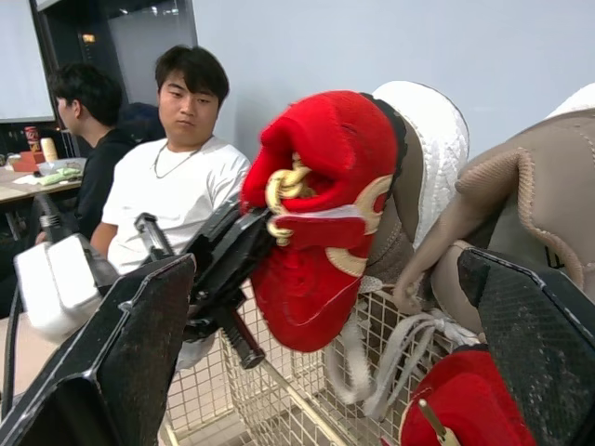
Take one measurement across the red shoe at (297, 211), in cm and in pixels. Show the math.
Physical size ≈ 6.9 cm
Edges: (242, 195), (372, 235)
Size in the image = √((372 − 242)² + (235 − 195)²) = 136 px
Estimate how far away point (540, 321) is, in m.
0.07
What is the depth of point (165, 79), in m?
0.88
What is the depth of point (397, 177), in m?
0.19
